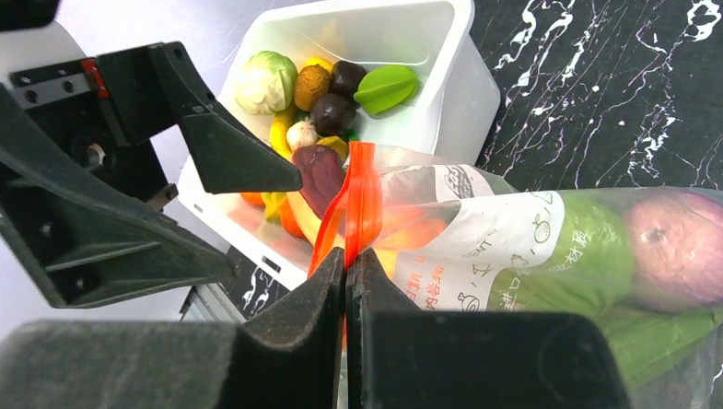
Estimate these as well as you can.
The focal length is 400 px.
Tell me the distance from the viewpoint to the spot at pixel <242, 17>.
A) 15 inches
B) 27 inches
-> B
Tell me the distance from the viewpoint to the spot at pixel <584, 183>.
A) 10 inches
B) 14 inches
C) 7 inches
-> B
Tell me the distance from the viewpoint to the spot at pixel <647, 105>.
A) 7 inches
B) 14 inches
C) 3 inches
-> B
